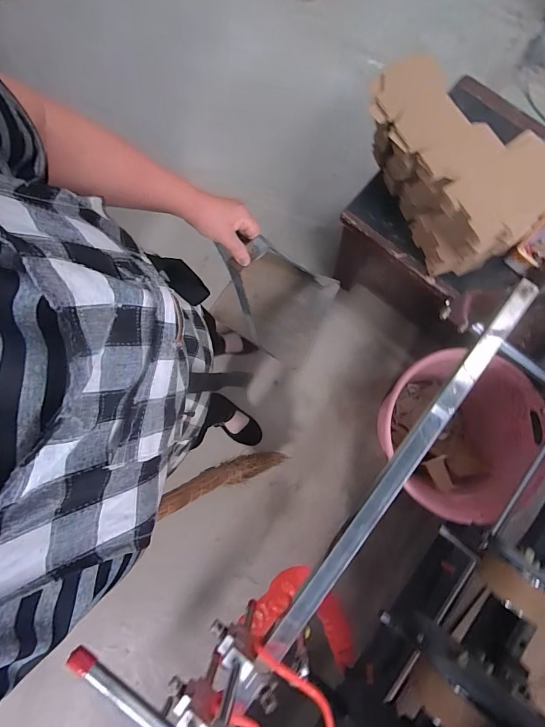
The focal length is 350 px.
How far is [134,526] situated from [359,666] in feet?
3.145

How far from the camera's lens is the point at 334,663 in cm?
92.7

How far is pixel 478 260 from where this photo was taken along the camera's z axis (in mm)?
739

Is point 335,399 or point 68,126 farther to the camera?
point 335,399

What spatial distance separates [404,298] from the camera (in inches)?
45.66

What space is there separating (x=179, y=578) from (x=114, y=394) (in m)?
1.144

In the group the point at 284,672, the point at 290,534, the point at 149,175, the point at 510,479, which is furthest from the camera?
the point at 290,534

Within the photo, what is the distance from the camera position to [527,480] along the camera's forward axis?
727 mm

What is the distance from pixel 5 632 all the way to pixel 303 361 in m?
0.769

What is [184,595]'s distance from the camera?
1145 mm

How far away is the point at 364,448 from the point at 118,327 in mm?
1060

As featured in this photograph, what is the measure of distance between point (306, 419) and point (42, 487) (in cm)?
105.9

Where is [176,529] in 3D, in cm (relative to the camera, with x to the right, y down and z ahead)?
(-29.0, 52.0, 120.2)

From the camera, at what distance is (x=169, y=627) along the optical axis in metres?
1.102

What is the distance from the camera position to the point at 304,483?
1.184 metres

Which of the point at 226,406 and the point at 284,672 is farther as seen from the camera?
the point at 226,406

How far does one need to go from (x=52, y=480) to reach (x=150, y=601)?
114.7 centimetres

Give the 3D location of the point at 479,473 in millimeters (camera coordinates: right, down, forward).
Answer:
(574, 296, 922)

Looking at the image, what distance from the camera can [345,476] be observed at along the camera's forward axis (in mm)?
1156

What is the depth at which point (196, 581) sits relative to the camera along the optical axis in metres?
1.158

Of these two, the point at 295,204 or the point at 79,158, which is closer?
the point at 79,158

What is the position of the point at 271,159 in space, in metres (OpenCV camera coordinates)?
(0.011, -0.945, 1.570)

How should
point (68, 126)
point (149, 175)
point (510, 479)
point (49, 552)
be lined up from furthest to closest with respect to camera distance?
1. point (510, 479)
2. point (149, 175)
3. point (68, 126)
4. point (49, 552)
